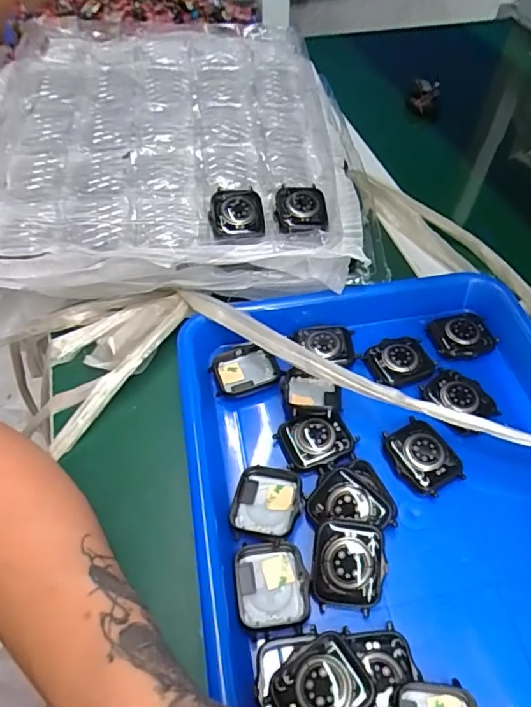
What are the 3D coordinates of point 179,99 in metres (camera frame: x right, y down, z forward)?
(-0.077, -0.230, 0.453)

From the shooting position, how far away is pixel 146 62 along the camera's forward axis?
0.482 metres

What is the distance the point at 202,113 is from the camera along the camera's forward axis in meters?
0.442

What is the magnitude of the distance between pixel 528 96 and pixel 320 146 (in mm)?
597

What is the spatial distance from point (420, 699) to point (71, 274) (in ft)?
1.043

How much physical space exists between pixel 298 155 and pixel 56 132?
20.6cm

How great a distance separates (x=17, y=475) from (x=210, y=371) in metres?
0.141

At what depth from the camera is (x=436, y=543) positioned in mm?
285

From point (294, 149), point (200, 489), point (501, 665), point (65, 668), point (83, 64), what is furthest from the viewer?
point (83, 64)

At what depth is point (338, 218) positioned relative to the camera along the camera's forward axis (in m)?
0.363

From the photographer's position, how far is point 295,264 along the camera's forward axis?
0.356 meters

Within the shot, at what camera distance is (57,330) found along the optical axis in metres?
0.387

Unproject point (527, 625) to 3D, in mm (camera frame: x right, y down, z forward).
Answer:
(137, 143, 258)

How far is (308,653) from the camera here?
0.239m

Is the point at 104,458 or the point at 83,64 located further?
the point at 83,64

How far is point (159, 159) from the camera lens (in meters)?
0.406

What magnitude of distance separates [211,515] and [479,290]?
0.252 metres

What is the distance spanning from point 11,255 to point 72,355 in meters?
0.080

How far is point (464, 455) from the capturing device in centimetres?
31.8

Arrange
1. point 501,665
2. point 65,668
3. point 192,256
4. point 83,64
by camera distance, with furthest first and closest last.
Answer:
point 83,64 > point 192,256 > point 501,665 > point 65,668

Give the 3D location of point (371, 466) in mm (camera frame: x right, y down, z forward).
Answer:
(66, 70, 308)

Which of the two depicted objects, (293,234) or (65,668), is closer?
(65,668)

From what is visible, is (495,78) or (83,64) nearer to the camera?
(83,64)
